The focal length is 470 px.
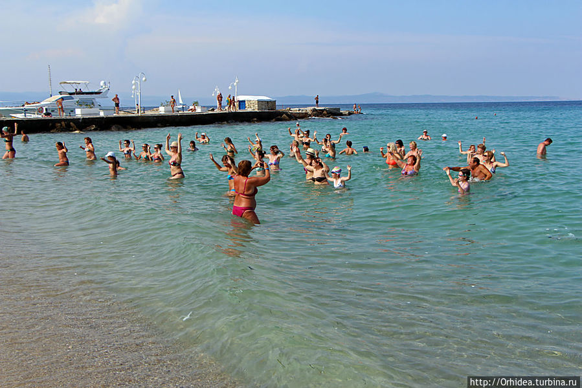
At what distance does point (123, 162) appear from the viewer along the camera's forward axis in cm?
1830

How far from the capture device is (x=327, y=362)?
157 inches

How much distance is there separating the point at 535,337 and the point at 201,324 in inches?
126

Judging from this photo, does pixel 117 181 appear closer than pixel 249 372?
No

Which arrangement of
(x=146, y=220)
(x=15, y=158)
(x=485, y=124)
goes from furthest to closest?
1. (x=485, y=124)
2. (x=15, y=158)
3. (x=146, y=220)

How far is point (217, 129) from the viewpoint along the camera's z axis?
36.6 m

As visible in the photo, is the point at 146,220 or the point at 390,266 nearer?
the point at 390,266

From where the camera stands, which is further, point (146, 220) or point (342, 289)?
point (146, 220)

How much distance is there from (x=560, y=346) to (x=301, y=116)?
50832 millimetres

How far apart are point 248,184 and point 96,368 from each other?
4.70 m

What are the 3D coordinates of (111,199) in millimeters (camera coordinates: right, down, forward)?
(-4161, 135, 10977)

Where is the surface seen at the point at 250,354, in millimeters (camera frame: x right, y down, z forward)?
(-358, 1409, 4168)

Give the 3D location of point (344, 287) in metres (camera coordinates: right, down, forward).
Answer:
(0.64, 1.12, 5.66)

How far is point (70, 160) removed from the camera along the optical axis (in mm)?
19312

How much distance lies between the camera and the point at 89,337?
4453 mm

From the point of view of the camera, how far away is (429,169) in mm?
15500

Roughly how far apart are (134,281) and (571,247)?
20.9ft

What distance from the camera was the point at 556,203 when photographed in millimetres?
10180

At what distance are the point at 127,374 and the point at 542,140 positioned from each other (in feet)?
85.4

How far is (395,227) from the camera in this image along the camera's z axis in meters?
8.70

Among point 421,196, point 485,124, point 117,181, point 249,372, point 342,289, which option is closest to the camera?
point 249,372

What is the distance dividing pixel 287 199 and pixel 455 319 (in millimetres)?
6929

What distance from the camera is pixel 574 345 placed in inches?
171
